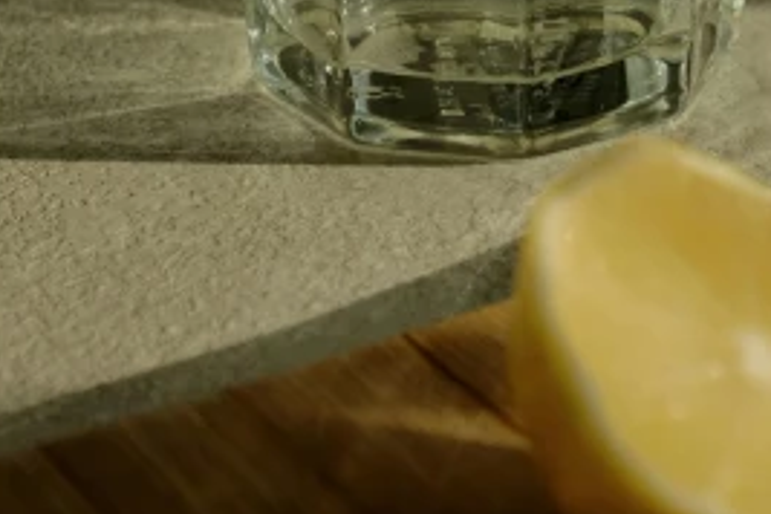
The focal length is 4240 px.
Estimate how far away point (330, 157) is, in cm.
58.3
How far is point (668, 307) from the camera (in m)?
0.472
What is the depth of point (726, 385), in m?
0.464
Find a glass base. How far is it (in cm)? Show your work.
Location: (483, 90)
Opposite edges: (275, 90), (697, 85)
Size in pixels = sqrt((697 - 275)^2 + (90 - 85)^2) = 422 px
True size: about 5.8 cm
Depth = focal length * true size / size in pixels = 4240 * 5.8 / 422 = 58.3 cm
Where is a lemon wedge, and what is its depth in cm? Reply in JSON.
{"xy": [734, 382], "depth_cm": 46.4}
